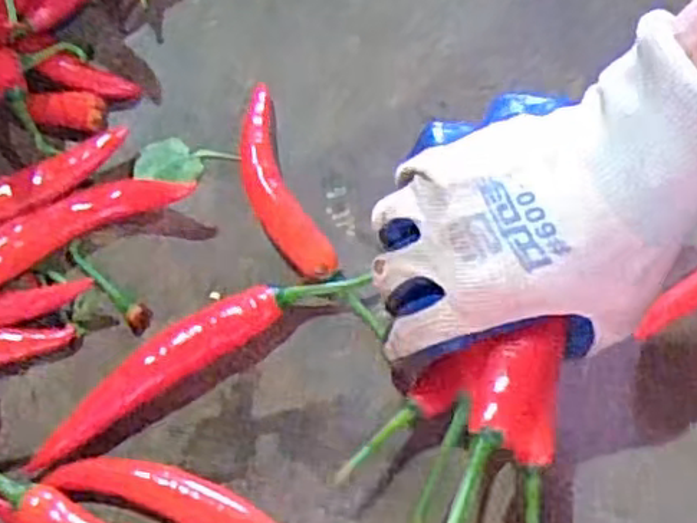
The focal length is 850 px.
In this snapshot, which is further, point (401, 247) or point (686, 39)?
point (401, 247)

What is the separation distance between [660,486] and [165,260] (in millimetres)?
242

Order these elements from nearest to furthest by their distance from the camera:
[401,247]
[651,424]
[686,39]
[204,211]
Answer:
[686,39] < [401,247] < [651,424] < [204,211]

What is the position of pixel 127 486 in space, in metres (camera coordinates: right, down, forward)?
(-0.093, 0.095, 0.359)

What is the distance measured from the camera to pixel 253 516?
350mm

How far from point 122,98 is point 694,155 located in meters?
0.272

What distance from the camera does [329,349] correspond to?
38.4 centimetres

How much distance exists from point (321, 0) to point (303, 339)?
0.180 m

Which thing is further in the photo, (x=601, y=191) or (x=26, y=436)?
(x=26, y=436)

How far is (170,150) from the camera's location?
0.418 m

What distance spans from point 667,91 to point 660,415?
15.6 centimetres

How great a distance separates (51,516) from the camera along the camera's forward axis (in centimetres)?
34.8

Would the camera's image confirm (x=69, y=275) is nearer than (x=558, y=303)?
No

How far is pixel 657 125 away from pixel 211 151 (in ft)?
0.711

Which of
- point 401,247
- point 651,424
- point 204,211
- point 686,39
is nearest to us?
point 686,39

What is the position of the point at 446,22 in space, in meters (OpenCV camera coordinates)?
(0.049, -0.120, 0.428)

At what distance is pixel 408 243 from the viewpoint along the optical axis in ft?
1.086

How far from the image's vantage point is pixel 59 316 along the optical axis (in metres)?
0.390

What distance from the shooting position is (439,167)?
12.85 inches

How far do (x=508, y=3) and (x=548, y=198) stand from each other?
0.572ft

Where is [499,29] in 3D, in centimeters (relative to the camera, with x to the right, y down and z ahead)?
(7.6, -11.7, 42.9)

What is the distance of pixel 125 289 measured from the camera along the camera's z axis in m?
0.398

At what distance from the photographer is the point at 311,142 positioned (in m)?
0.418
